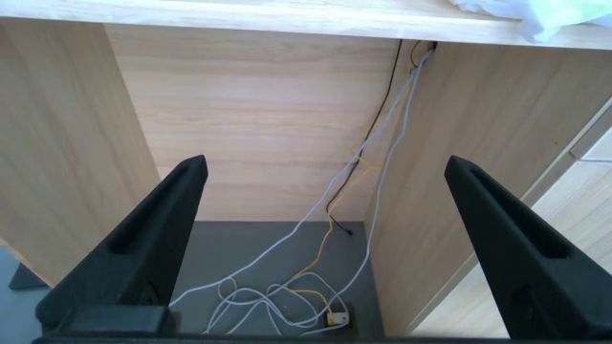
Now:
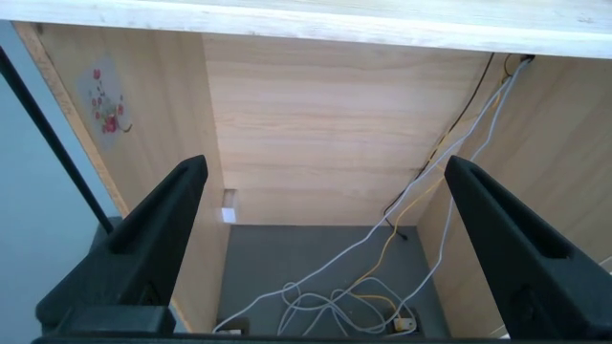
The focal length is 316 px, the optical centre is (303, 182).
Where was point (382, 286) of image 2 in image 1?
[319, 280]
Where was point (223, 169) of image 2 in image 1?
[156, 165]
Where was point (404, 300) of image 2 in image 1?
[337, 294]
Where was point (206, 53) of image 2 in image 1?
[113, 48]
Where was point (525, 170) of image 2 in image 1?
[430, 161]
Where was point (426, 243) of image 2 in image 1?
[368, 238]
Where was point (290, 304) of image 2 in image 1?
[223, 298]
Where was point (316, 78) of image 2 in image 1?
[227, 72]
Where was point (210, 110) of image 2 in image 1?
[128, 104]
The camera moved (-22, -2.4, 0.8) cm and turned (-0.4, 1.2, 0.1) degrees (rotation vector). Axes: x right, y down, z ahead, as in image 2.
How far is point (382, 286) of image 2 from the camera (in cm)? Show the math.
Same point in image 1: (319, 280)
Lens distortion: small
Without the rotation = (319, 280) rotated by (0.4, -1.2, -0.1) degrees = (313, 277)
Disparity in x = 313 - 382 = -69 px
Pixels from centre = 313 - 303 = 10 px
Depth = (focal length * move right - pixels from centre * move ahead) / disparity = (316 * (-22) - 10 * 0.8) / (-69) = (-6952 - 8) / (-69) = -6960 / (-69) = 100.9 cm
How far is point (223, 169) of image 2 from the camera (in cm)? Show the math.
Same point in image 1: (156, 165)
Lens distortion: small
Without the rotation = (156, 165) rotated by (0.4, -1.2, -0.1) degrees = (148, 163)
Disparity in x = 148 - 223 = -75 px
Pixels from centre = 148 - 303 = -155 px
Depth = (focal length * move right - pixels from centre * move ahead) / disparity = (316 * (-22) - (-155) * 0.8) / (-75) = (-6952 - (-124)) / (-75) = -6828 / (-75) = 91.0 cm
